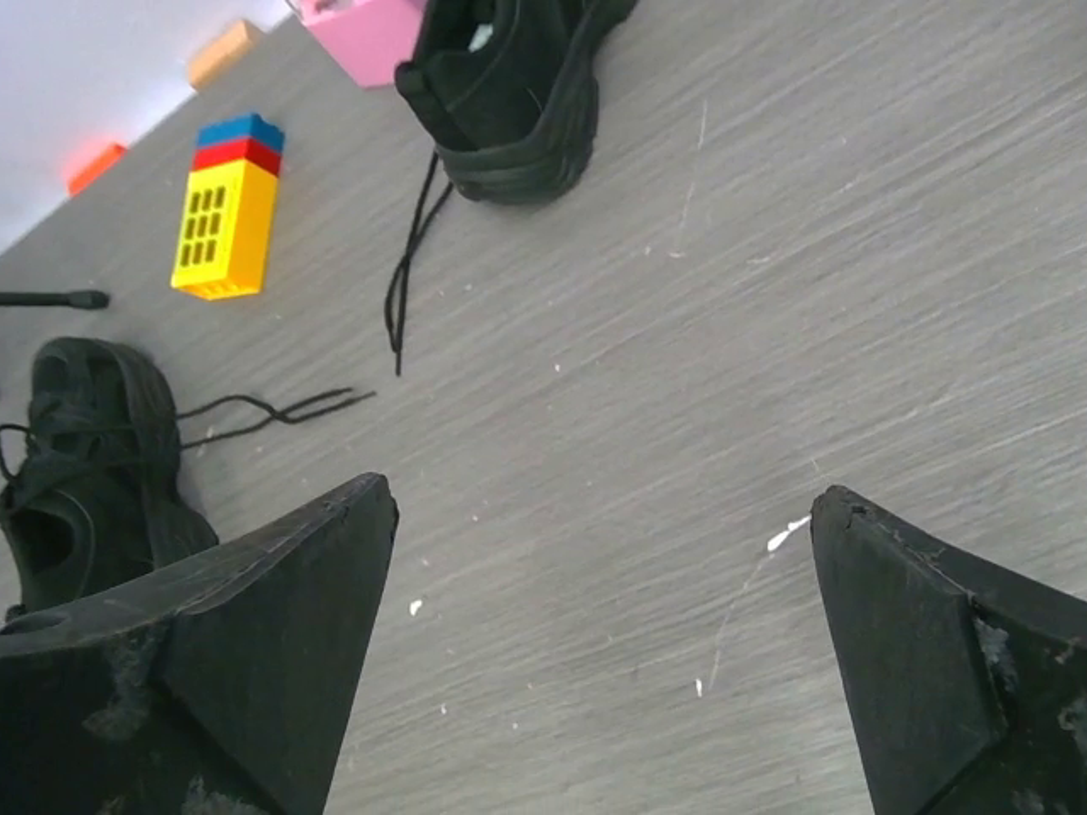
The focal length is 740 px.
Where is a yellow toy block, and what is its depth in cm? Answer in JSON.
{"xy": [226, 221], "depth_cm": 54.8}
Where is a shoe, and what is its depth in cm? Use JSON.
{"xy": [496, 85], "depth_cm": 39.3}
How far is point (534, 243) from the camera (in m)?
0.462
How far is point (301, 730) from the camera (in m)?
0.106
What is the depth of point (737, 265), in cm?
40.1
